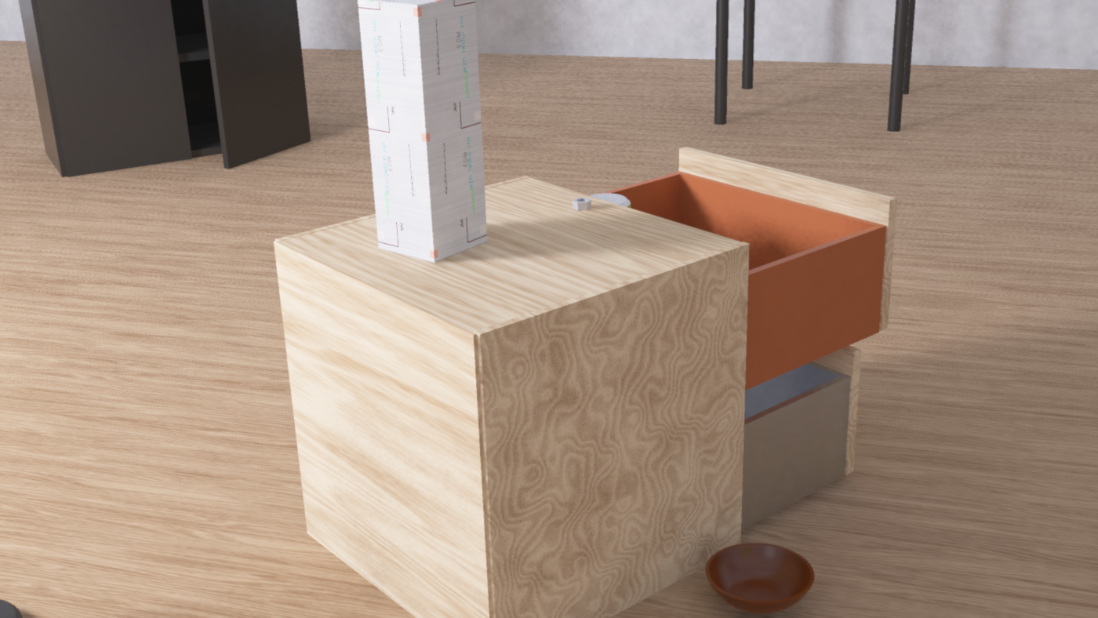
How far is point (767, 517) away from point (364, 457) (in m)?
0.427

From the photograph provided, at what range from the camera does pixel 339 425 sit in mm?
1196

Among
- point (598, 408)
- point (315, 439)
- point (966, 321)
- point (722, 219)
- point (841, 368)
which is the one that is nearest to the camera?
point (598, 408)

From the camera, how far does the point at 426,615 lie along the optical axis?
115.9 cm

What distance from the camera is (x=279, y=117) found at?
9.049 feet

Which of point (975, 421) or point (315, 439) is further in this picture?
point (975, 421)

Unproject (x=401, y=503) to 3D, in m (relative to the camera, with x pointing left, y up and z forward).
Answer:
(0.130, -0.173, 1.139)

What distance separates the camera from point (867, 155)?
8.563ft

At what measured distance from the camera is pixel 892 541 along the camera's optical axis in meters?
1.270

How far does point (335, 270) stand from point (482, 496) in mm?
246

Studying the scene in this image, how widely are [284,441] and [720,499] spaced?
1.816 feet

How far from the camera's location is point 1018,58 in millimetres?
3367

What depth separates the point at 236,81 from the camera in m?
2.632

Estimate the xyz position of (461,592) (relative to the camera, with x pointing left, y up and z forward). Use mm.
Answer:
(75, -242, 1096)

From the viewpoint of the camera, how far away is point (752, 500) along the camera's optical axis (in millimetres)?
1283

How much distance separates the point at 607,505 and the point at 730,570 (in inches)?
6.53

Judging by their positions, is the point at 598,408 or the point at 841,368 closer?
the point at 598,408
